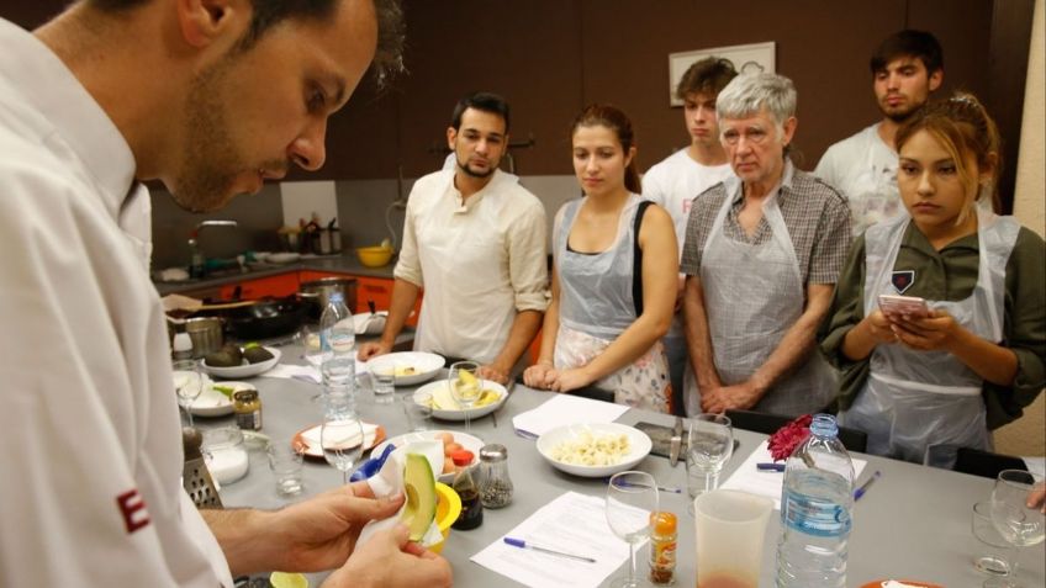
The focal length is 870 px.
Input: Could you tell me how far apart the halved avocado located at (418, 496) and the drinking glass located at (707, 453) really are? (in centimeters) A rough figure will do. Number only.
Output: 48
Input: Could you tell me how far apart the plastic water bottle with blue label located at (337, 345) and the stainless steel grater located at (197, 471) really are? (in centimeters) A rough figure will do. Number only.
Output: 82
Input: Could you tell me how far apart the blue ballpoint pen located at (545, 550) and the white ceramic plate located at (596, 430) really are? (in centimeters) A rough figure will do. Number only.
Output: 40
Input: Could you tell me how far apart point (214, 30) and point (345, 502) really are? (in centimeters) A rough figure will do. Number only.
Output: 64
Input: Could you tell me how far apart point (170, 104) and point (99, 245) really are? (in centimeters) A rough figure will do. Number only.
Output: 17
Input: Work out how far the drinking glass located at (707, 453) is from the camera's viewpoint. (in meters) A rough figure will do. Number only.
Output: 1.39
